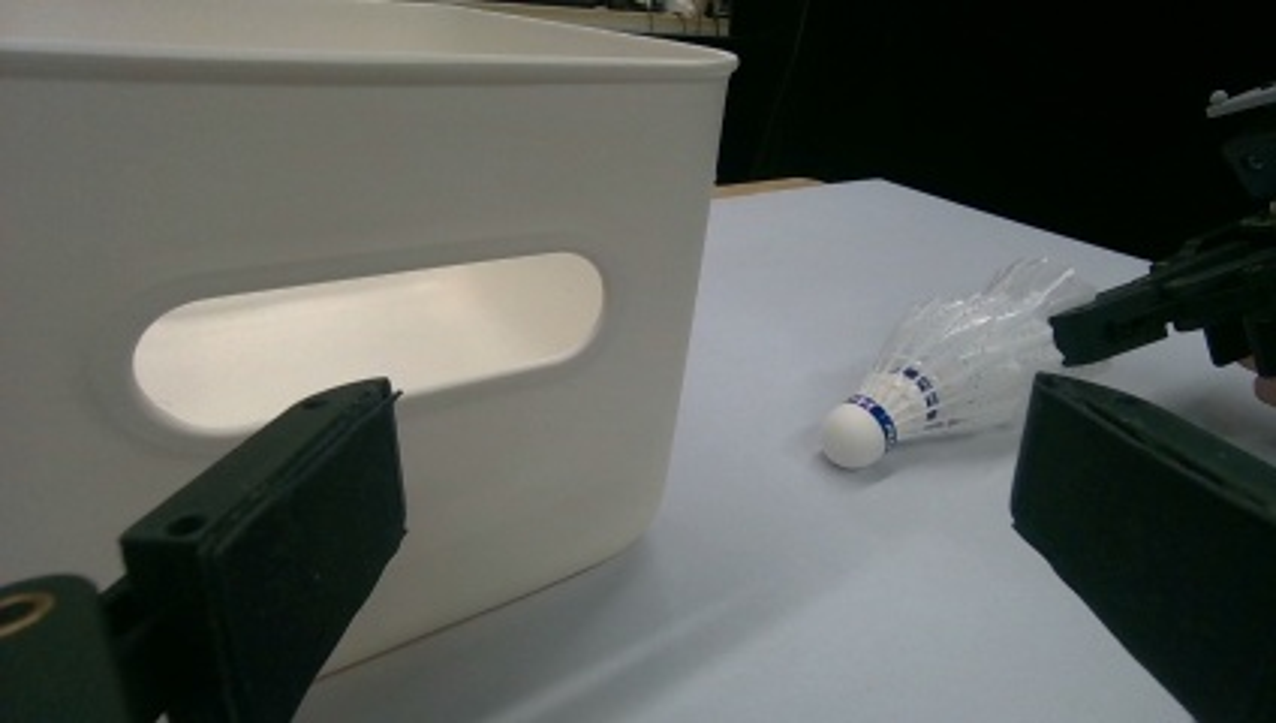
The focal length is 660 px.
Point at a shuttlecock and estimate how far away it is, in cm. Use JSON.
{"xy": [967, 347], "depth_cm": 27.3}
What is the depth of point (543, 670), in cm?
17.5
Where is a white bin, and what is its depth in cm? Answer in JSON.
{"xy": [260, 146], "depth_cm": 9.7}
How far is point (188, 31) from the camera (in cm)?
27.9
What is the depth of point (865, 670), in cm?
18.2
